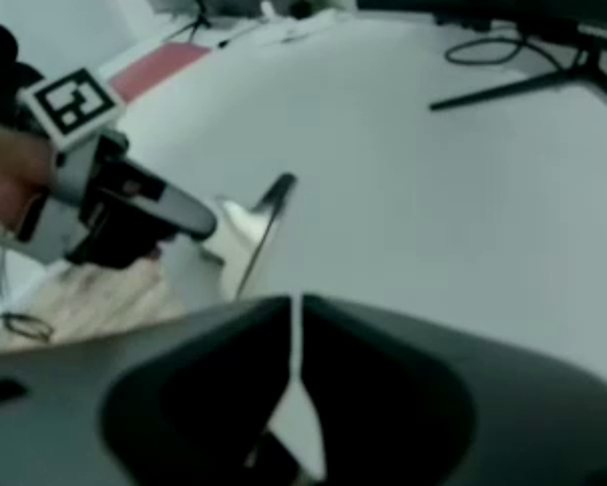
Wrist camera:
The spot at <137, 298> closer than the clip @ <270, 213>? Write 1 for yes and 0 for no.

0

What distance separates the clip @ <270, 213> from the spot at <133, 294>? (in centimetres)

About 126.6 centimetres

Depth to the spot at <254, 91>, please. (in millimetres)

About 485 millimetres

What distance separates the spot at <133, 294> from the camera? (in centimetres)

About 131.2 centimetres

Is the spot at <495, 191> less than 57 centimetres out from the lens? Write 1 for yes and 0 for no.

1

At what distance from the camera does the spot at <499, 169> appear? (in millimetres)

About 264 millimetres

